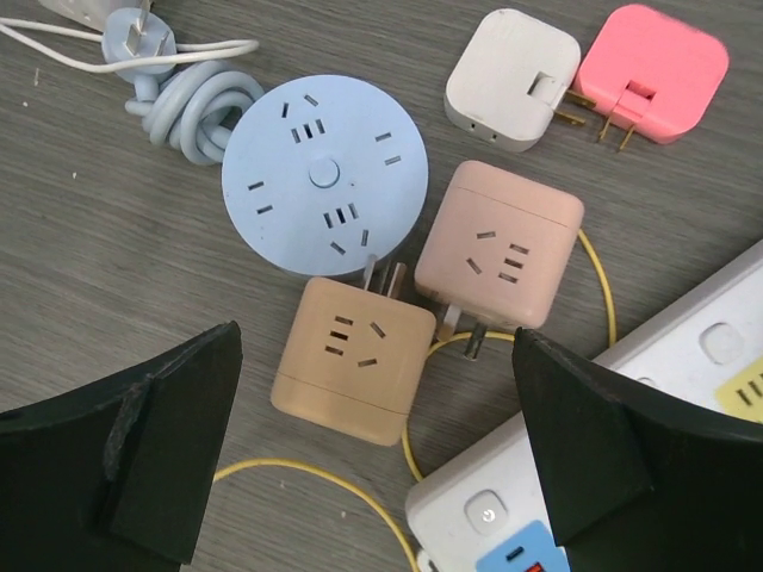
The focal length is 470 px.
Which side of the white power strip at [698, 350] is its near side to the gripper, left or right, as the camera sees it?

Left.

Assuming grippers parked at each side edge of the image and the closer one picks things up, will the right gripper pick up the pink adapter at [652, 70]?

Yes.

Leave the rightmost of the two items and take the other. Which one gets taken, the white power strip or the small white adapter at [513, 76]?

The small white adapter.

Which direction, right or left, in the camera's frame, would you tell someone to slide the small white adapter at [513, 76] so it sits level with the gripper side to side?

Left.

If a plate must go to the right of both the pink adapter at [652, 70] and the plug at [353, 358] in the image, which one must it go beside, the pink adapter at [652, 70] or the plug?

The pink adapter.

